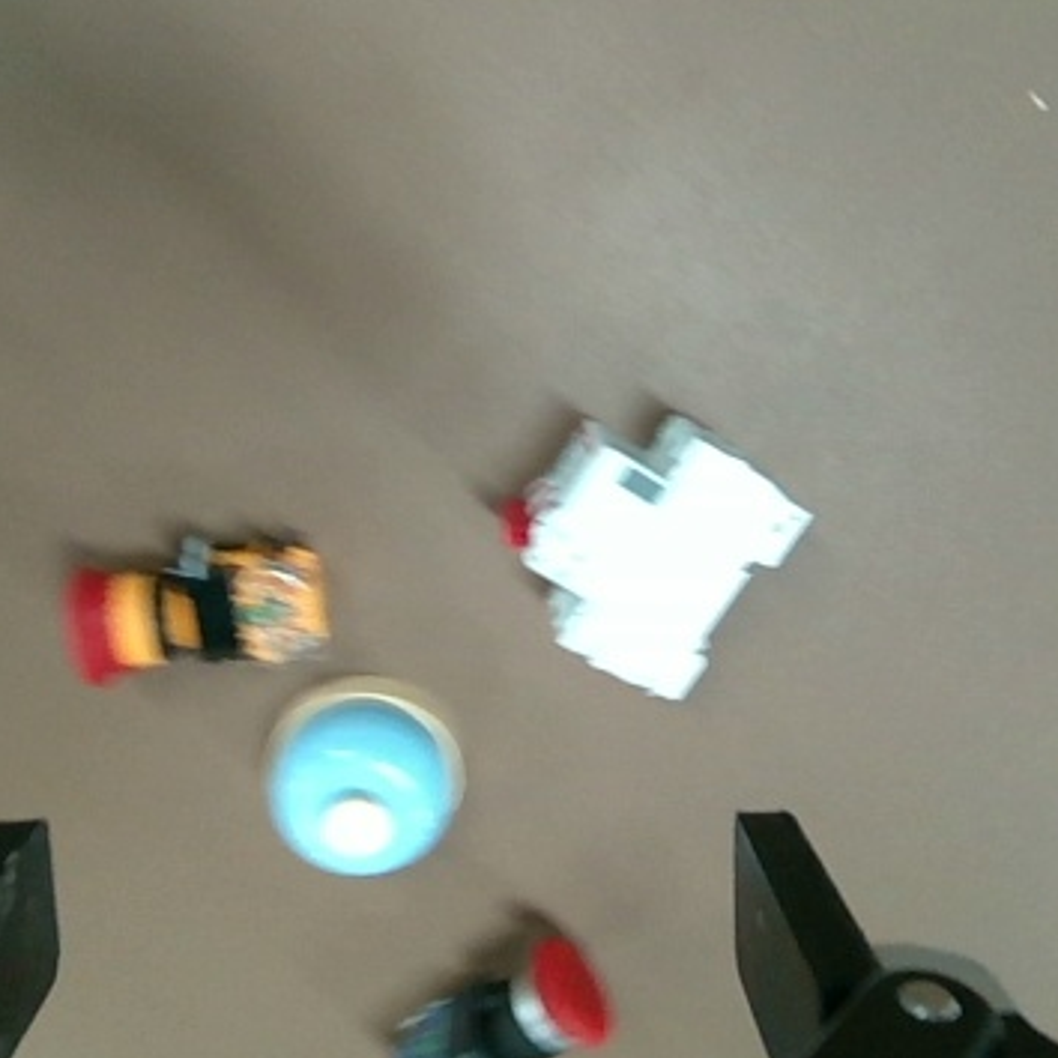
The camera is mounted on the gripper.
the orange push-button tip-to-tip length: 0.08 m.
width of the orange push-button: 0.04 m.
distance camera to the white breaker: 0.35 m.
